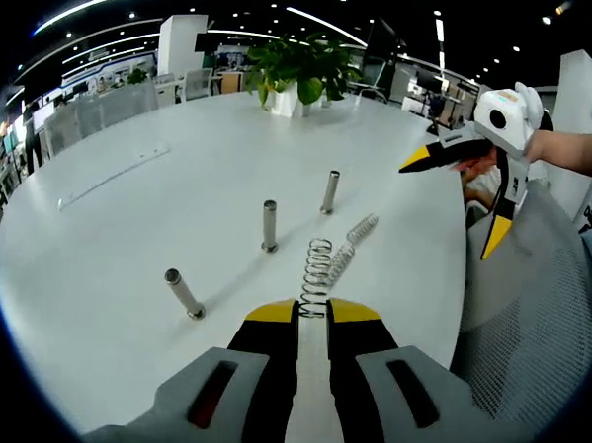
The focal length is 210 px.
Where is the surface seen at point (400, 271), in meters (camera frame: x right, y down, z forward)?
(0.117, 0.058, 0.210)

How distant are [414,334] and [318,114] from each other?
75.2 cm

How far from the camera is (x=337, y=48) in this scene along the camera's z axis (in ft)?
1.506

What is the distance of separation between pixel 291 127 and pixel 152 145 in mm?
381

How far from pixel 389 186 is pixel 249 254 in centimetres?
27.4

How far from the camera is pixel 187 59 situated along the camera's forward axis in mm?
3332

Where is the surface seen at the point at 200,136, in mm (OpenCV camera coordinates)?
(-243, -208, 454)

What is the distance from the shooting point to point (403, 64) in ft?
13.401

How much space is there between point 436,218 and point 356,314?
0.292 meters

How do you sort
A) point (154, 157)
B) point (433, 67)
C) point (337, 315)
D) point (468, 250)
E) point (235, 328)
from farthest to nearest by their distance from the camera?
point (433, 67)
point (154, 157)
point (468, 250)
point (235, 328)
point (337, 315)

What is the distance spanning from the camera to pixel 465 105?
10.743 feet

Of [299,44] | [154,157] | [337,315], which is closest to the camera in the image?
[337,315]

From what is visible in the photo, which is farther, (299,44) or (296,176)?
(299,44)

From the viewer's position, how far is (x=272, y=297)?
181 mm

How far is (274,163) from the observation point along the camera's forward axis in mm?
371

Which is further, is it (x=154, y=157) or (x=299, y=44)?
(x=299, y=44)

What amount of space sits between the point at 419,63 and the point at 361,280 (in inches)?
263.68

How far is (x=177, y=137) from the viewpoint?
17.68 inches

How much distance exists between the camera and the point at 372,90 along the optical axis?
1410 millimetres

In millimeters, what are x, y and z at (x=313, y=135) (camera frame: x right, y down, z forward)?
(45, -222, 508)

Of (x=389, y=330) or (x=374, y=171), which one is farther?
(x=374, y=171)

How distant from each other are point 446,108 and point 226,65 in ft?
19.410

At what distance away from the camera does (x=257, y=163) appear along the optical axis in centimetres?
36.4
